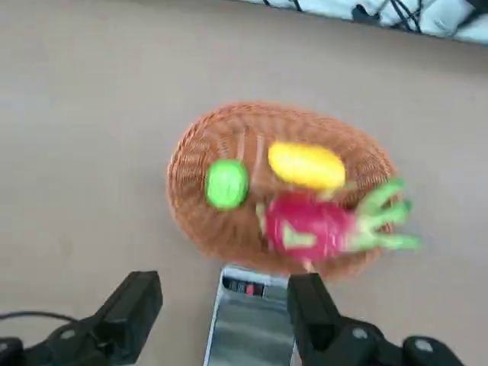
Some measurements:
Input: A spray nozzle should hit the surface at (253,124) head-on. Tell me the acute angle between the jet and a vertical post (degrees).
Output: Approximately 66 degrees
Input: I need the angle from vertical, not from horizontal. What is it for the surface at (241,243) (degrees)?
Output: Approximately 34 degrees
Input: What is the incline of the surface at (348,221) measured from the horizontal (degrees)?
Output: Approximately 47 degrees
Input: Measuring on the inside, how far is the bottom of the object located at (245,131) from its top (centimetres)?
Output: Approximately 6 centimeters
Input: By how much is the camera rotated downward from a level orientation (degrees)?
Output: Approximately 85 degrees
